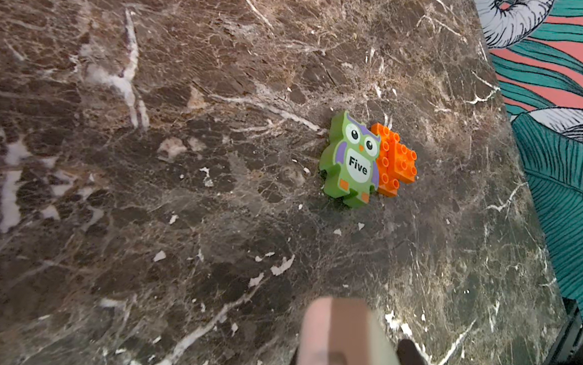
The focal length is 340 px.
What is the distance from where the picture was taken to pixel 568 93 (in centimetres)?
54.6

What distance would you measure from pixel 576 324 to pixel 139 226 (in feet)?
2.408

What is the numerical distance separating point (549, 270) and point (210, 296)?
1.942 ft

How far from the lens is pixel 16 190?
18.1 centimetres

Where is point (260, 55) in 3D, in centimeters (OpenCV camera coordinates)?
(-2.3, -9.5, 27.4)

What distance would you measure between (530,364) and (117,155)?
0.532 m

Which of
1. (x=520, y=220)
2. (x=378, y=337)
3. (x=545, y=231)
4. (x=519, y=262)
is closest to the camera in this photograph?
(x=378, y=337)

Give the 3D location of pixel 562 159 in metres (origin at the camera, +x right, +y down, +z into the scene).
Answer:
(0.521, -0.040, 0.566)

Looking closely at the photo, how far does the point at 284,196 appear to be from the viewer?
259mm

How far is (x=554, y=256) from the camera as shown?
598 mm

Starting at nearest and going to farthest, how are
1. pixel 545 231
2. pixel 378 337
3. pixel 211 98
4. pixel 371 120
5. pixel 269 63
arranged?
pixel 378 337, pixel 211 98, pixel 269 63, pixel 371 120, pixel 545 231

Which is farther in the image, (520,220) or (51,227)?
(520,220)

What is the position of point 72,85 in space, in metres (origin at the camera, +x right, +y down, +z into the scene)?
(-0.112, -0.049, 0.201)

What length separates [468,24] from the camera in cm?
55.5

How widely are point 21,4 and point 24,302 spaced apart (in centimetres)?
13.7

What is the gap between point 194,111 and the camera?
234 millimetres

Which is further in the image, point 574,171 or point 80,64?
point 574,171

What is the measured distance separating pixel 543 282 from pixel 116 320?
1.986 ft

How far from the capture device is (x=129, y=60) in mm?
219

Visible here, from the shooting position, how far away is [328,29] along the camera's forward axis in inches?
12.94

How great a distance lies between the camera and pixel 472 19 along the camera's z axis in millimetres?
573

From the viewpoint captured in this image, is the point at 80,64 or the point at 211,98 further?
the point at 211,98

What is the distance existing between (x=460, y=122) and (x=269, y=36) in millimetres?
317
